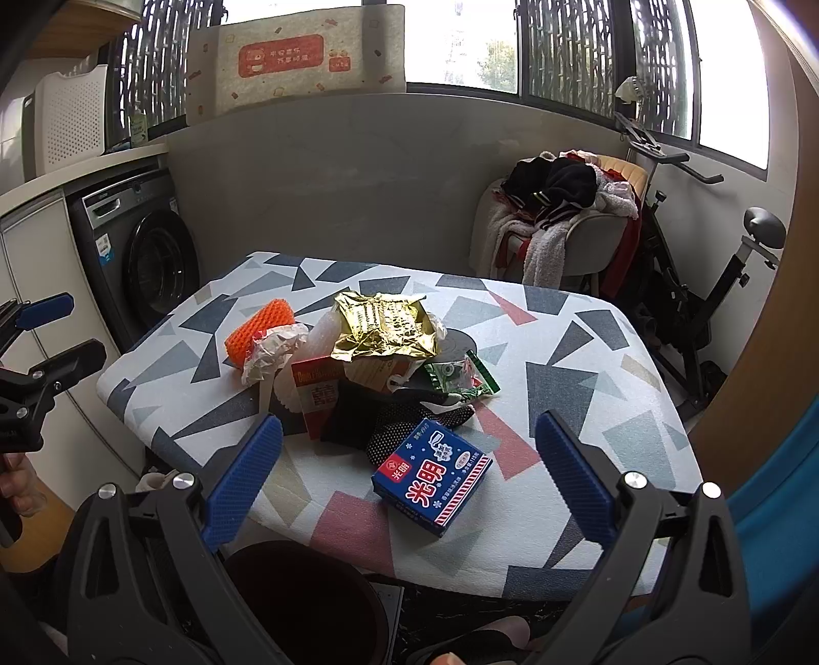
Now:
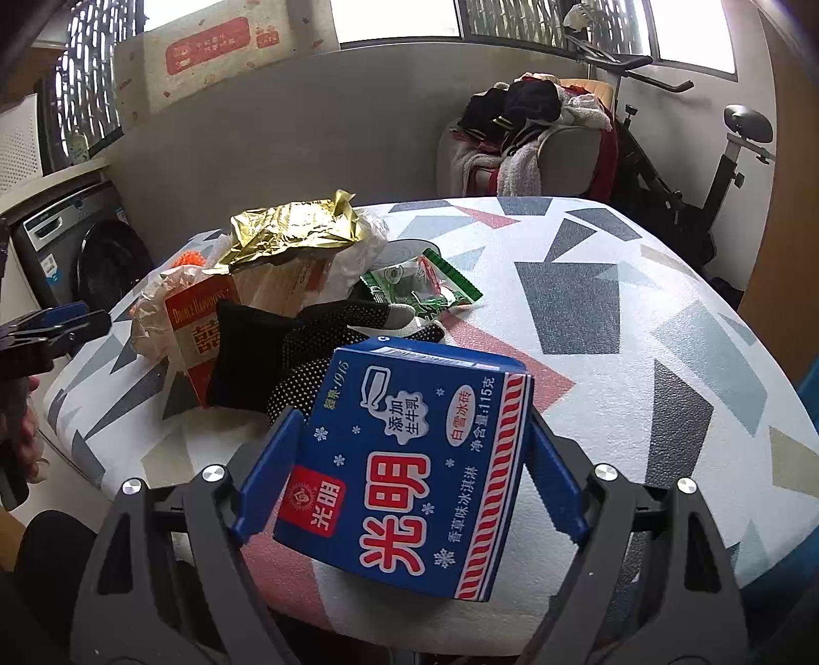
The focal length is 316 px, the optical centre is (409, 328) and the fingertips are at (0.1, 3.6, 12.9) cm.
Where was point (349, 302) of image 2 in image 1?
[424, 391]
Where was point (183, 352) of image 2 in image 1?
[302, 402]
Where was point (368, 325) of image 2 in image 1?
[432, 402]
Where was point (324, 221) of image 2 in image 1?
[413, 330]
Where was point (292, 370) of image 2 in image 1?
[385, 427]
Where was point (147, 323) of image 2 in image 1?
[264, 369]
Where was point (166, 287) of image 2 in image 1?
[284, 348]
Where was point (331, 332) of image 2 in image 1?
[411, 407]
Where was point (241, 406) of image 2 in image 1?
[344, 444]
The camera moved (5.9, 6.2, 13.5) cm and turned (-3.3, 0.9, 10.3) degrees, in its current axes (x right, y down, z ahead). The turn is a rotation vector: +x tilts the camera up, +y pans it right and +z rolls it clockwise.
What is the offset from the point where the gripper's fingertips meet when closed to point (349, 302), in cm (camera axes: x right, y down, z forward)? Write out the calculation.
In image 1: (424, 391)
Lens distortion: small
With the camera's turn undone = (424, 391) rotated by (3.3, -0.9, -10.3) degrees = (428, 369)
Shift in x = 428 - 349 = 79 px
Pixels from centre = 428 - 409 = 19 px
Depth = (focal length * move right - pixels from centre * move ahead) / shift = (316 * 5.9 - 19 * 13.5) / 79 = (1864.4 - 256.5) / 79 = 1607.9 / 79 = 20.4 cm
Right of the camera = (x - centre x) * depth / focal length = (349 - 409) * 20.4 / 316 = -3.9 cm
Down from the camera = (y - centre y) * depth / focal length = (302 - 328) * 20.4 / 316 = -1.7 cm
Offset = (right, down, depth) - fingertips = (-3.9, -1.7, 20.4) - (0.1, 3.6, 12.9) = (-4.0, -5.3, 7.5) cm
Between the fingers? no
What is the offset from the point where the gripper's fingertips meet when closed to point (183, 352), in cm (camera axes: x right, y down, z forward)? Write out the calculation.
In image 1: (302, 402)
Lens distortion: too large to triangulate
Depth ~ 18.6 cm
Right of the camera ~ -16.4 cm
Down from the camera ~ 1.8 cm
Offset = (right, down, depth) - fingertips = (-16.4, 1.8, 18.6) - (0.1, 3.6, 12.9) = (-16.5, -1.8, 5.7) cm
Between the fingers? no
